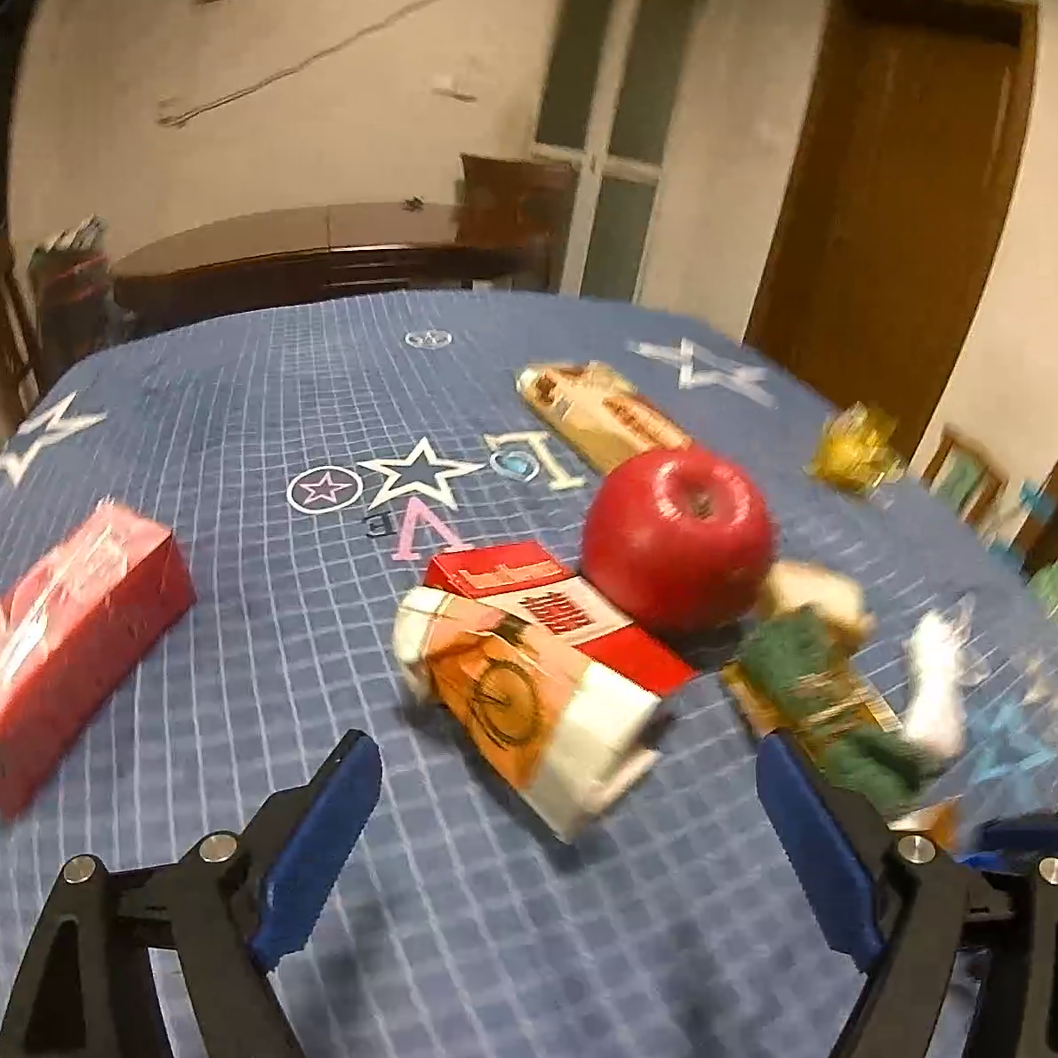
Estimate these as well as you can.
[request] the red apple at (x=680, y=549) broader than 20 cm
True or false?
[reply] false
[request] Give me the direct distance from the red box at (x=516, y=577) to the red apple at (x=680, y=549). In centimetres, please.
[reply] The Euclidean distance from the red box at (x=516, y=577) to the red apple at (x=680, y=549) measures 6 cm.
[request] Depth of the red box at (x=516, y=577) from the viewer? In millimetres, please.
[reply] The camera sees the red box at (x=516, y=577) at a depth of 200 mm.
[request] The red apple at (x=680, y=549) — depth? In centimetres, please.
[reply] The red apple at (x=680, y=549) has a depth from the camera of 20 cm.
